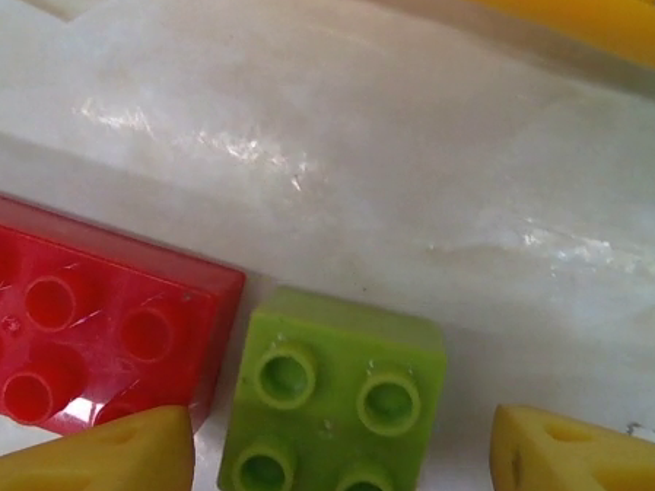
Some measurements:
- Would a rule saying the gripper must be to the right of the long red studded plastic brick at (32, 306), in the camera's view, be satisfied?
A) yes
B) no
- A)
- Suppose the lime green square plastic brick at (331, 407) is rotated so it points at the long red studded plastic brick at (32, 306). Does it then point left or right in the camera's view?
A) left
B) right
- A)
